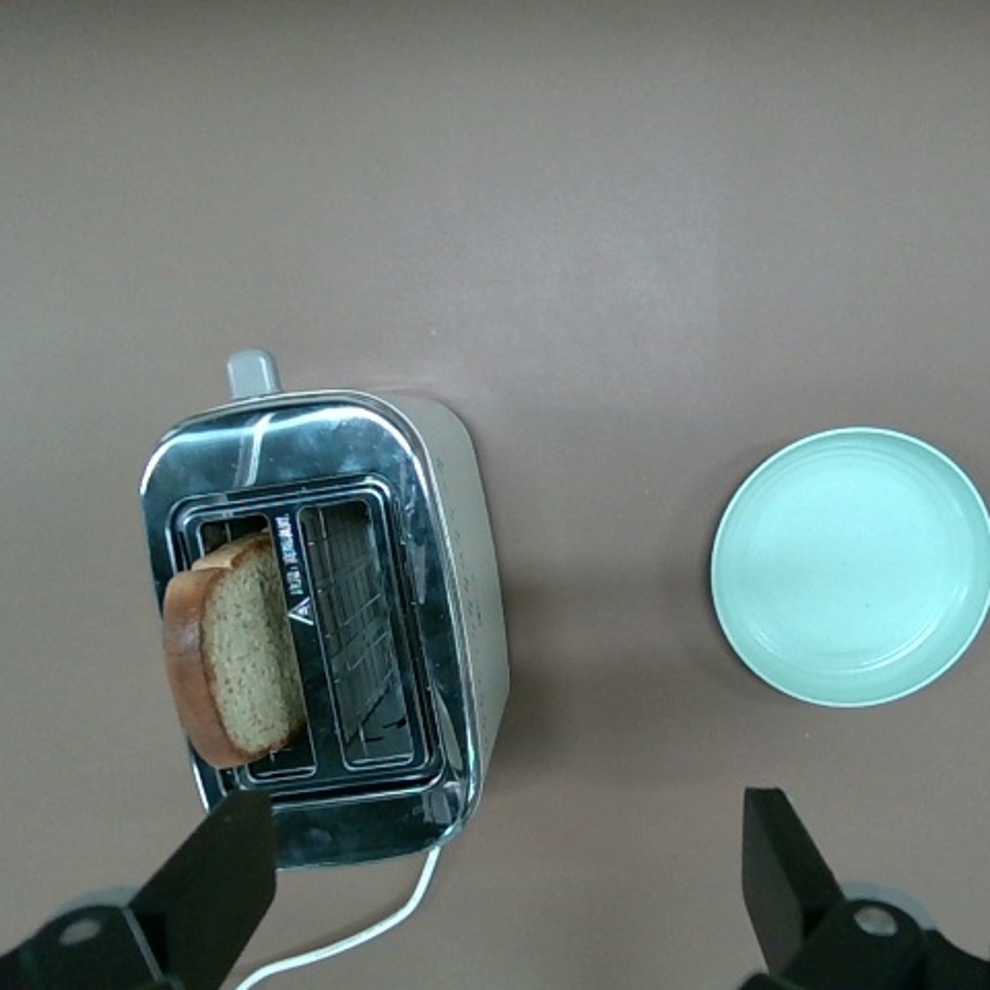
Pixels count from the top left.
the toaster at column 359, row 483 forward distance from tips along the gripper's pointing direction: 9.3 inches
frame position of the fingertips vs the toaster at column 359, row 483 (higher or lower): lower
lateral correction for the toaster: left
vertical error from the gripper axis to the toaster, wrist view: 2.0 inches up
